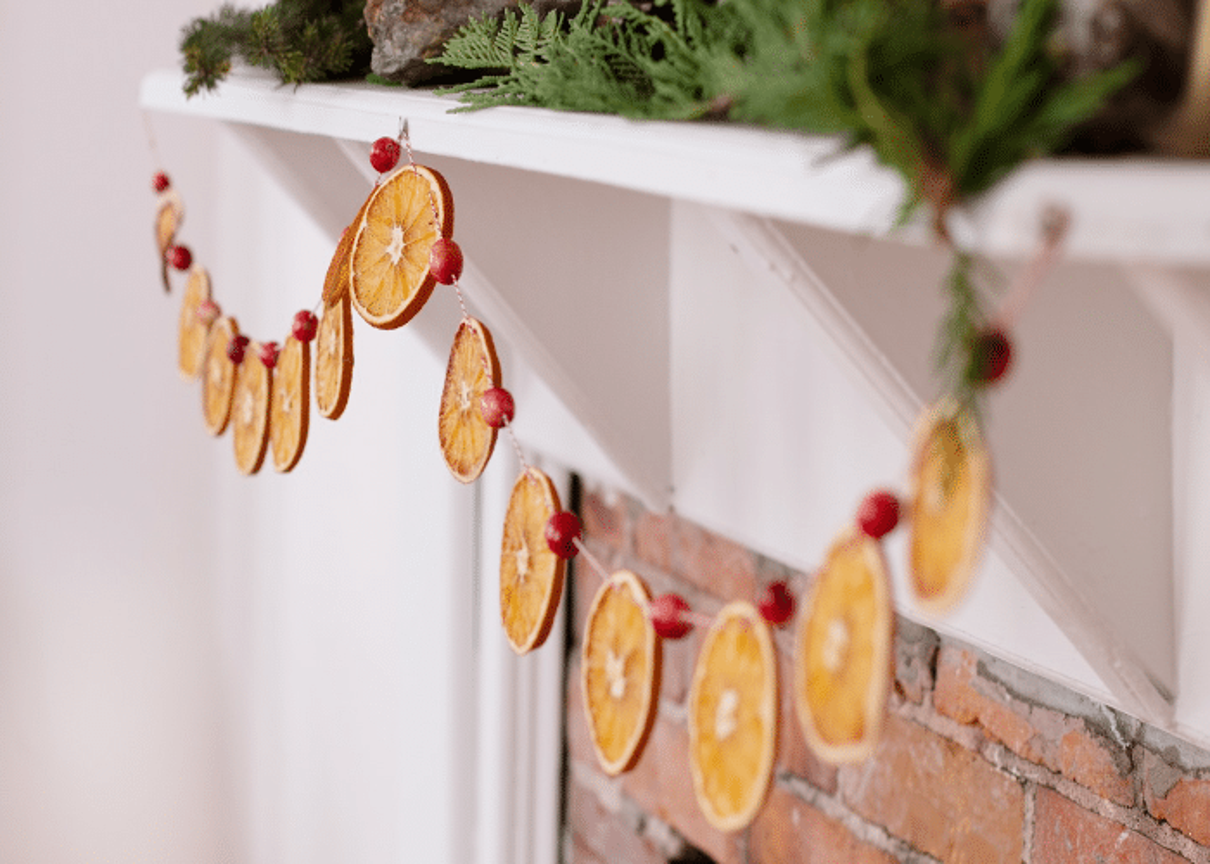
Q: Estimate the actual length of the dried orange slice @ (844, 652).
A: Approx. 0.08 metres
Q: How far does the camera sit from the red brick @ (1031, 728)?
A: Approx. 0.90 metres
